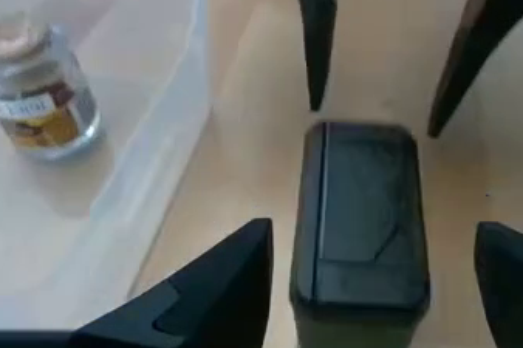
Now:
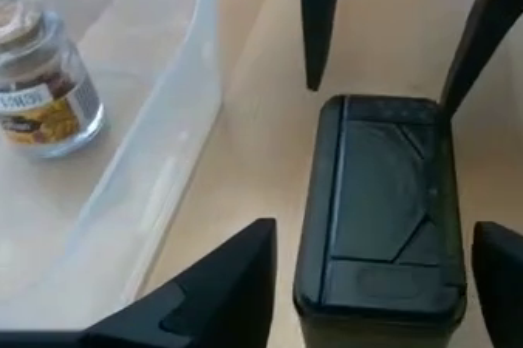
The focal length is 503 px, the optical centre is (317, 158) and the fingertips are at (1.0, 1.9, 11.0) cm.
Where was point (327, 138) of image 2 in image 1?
[313, 157]
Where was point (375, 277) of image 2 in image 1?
[357, 277]
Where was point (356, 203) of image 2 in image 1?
[339, 213]
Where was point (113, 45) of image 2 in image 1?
[109, 55]
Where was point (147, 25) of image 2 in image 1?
[142, 37]
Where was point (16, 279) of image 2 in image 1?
[19, 275]
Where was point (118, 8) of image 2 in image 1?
[113, 20]
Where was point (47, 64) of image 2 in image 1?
[51, 75]
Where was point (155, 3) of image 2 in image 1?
[152, 19]
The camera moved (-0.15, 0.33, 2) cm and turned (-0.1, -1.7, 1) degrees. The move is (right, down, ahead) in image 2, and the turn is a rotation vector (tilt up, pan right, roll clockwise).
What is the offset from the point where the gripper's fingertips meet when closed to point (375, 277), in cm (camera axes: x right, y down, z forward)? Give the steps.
Same point in image 1: (357, 277)
Lens distortion: small
Without the rotation = (357, 277) rotated by (0.1, 1.7, -1) degrees = (374, 276)
Disparity in x = 374 - 375 = -1 px, too small to triangulate
Estimated depth ~ 9.0 cm
Right of the camera = (x - centre x) * depth / focal length = (375 - 317) * 9.0 / 503 = 1.0 cm
Down from the camera = (y - centre y) * depth / focal length = (277 - 158) * 9.0 / 503 = 2.1 cm
From the fingertips = (right, down, depth) - fingertips = (1.0, 2.1, 9.0) - (1.0, 1.9, 11.0) = (0.0, 0.2, -2.0) cm
Would the fingertips close on that exact spot? yes
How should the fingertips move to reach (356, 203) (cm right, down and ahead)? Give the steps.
Same point in image 1: (339, 213)
Lens distortion: small
Without the rotation = (339, 213) rotated by (0.1, 1.7, -1) degrees = (355, 212)
Disparity in y = 212 - 203 = 9 px, too small to triangulate
Estimated depth ~ 10.0 cm
Right of the camera = (x - centre x) * depth / focal length = (356 - 317) * 10.0 / 503 = 0.8 cm
Down from the camera = (y - centre y) * depth / focal length = (203 - 158) * 10.0 / 503 = 0.9 cm
From the fingertips = (right, down, depth) - fingertips = (0.8, 0.9, 10.0) - (1.0, 1.9, 11.0) = (-0.2, -1.0, -1.0) cm
Would the fingertips close on that exact spot? maybe
